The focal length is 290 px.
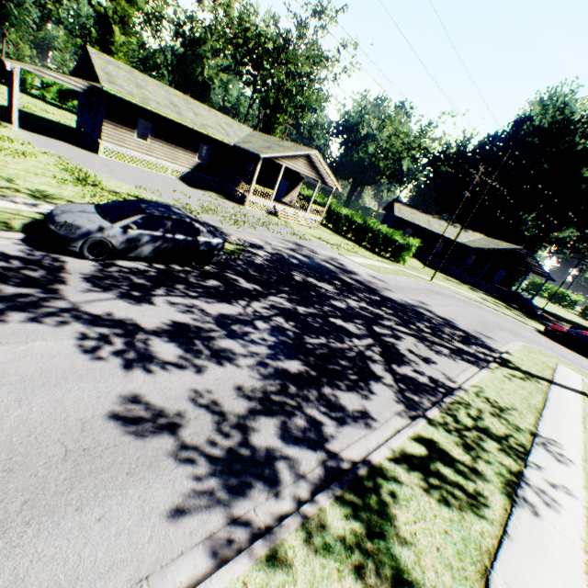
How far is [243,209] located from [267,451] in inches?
900

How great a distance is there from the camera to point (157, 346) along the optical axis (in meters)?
5.94

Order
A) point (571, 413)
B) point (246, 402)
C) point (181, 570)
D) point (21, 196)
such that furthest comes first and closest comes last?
point (571, 413) > point (21, 196) > point (246, 402) > point (181, 570)

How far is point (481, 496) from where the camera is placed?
5.49 meters

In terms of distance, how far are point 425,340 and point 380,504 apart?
9134mm

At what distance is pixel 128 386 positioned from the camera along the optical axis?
4.84 metres

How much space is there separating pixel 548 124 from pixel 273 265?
178ft

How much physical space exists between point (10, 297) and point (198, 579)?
590 cm

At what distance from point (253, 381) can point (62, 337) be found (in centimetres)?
354

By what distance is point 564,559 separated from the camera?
4.94 metres

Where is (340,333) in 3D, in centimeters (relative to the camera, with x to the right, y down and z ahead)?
(155, 133, 980)

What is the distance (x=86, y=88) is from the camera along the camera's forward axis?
19500 millimetres

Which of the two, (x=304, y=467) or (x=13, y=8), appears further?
(x=13, y=8)

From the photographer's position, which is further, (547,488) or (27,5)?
(27,5)

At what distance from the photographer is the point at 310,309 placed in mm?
10727

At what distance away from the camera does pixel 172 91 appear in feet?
86.0

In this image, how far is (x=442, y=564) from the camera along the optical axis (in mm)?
4066

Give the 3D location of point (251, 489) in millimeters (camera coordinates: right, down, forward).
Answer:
(-598, 2734, 4117)

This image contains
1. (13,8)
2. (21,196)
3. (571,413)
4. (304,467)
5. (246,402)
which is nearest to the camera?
(304,467)

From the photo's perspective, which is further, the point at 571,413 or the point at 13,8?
the point at 13,8

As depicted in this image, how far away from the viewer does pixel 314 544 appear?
12.1ft

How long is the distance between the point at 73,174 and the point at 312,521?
1794cm

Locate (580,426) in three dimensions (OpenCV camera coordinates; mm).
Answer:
(9947, 4614, 10219)
